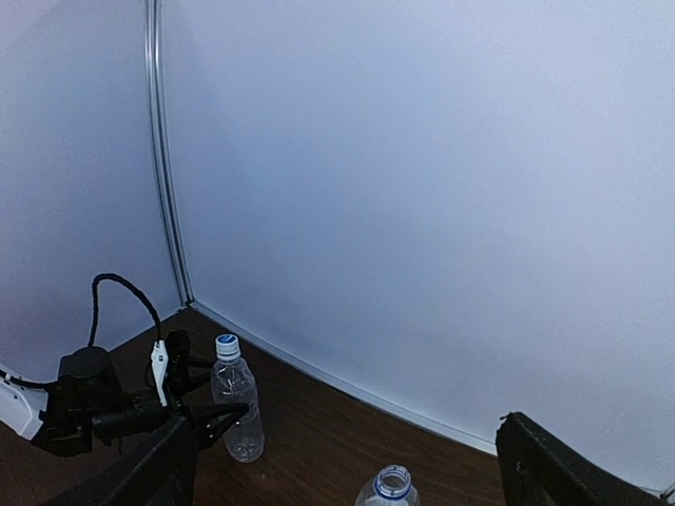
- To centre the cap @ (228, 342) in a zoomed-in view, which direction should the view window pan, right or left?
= left
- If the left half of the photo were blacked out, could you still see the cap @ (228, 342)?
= no
